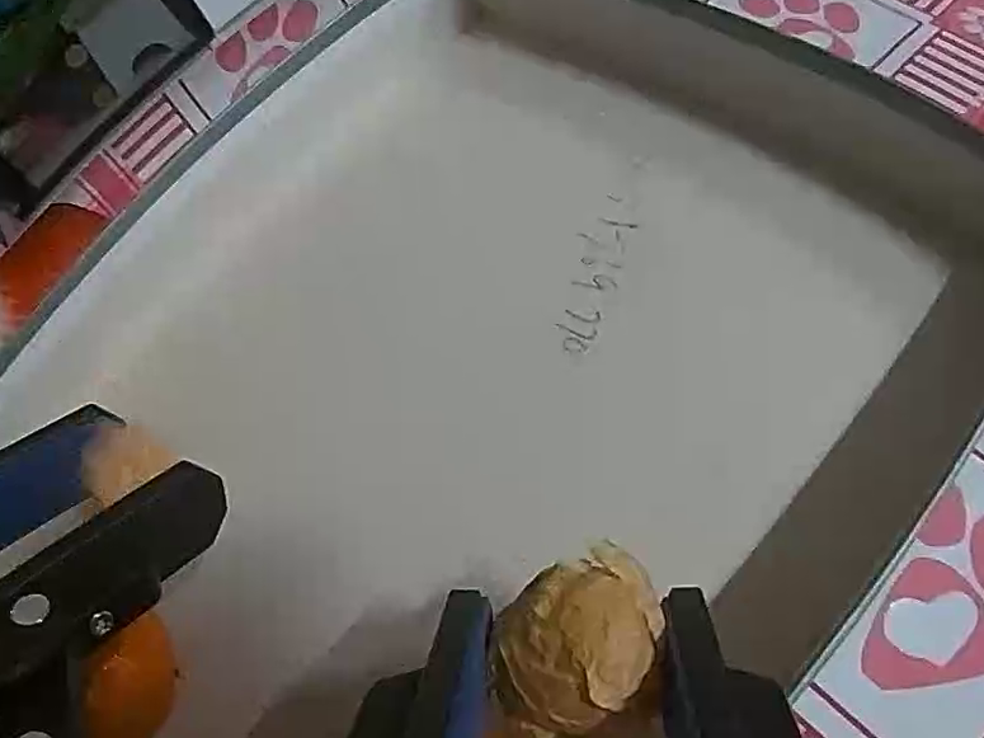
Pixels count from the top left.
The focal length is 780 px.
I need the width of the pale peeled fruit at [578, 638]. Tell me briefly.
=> Looks like 29 mm.
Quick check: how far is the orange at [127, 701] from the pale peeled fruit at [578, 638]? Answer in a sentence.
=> It's about 106 mm.
